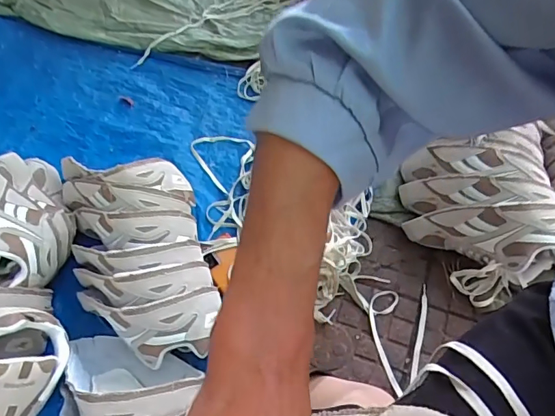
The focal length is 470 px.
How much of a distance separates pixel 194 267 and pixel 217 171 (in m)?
0.291

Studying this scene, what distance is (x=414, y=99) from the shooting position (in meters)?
0.258

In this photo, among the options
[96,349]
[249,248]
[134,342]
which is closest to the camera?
[249,248]

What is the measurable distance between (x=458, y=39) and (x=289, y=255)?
138mm

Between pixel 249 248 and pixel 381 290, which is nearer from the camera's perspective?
pixel 249 248

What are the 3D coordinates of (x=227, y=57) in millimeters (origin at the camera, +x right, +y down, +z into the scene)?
(-118, -354, 1104)

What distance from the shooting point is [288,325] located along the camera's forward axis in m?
0.229

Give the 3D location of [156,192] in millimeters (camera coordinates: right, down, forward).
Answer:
(-188, -24, 735)

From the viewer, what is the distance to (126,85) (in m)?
1.066

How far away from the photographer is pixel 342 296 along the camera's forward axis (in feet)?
2.565

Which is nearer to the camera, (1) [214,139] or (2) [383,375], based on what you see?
(2) [383,375]

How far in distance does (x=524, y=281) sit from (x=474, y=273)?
9.2 centimetres

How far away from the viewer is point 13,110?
3.379 feet

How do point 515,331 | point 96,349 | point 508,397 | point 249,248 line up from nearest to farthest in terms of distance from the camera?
point 249,248
point 508,397
point 515,331
point 96,349

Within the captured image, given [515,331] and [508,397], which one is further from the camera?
[515,331]

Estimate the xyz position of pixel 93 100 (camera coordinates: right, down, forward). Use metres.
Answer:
(-0.410, -0.239, 1.051)

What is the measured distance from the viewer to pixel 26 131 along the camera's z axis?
1004mm

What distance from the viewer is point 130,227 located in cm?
69.2

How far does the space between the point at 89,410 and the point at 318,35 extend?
19.92 inches

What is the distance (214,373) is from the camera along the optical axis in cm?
22.4

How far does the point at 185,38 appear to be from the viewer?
1.113 meters

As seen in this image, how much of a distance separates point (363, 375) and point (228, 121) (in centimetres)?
58.3

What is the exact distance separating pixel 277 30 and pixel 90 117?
889mm
